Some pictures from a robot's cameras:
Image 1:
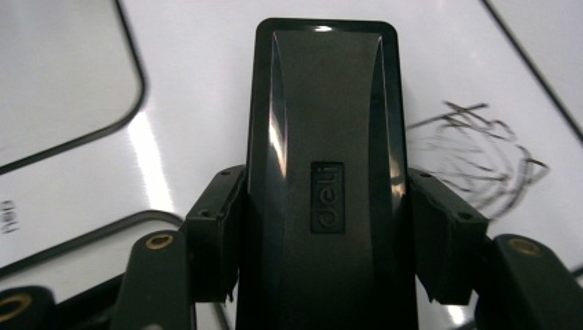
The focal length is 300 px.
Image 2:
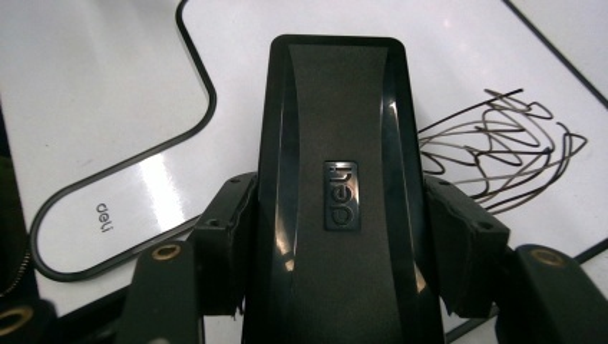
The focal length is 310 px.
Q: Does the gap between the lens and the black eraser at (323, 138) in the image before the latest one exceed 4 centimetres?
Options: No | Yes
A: Yes
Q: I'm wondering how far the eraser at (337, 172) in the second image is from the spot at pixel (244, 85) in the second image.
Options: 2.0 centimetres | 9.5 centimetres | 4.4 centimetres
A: 9.5 centimetres
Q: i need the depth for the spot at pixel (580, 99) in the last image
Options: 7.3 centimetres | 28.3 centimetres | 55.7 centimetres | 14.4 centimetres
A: 14.4 centimetres
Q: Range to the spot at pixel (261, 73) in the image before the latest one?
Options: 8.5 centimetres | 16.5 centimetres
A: 8.5 centimetres
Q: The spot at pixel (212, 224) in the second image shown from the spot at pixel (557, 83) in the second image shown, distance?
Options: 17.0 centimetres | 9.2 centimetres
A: 17.0 centimetres
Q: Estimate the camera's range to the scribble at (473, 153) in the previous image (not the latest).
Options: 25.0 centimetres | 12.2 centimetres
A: 12.2 centimetres
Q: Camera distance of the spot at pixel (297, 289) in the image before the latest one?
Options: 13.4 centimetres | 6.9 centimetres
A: 6.9 centimetres
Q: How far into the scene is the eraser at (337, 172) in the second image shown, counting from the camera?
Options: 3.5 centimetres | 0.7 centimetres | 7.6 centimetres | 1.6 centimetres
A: 7.6 centimetres
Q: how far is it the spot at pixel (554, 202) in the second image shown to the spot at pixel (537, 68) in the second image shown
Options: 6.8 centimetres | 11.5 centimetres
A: 6.8 centimetres
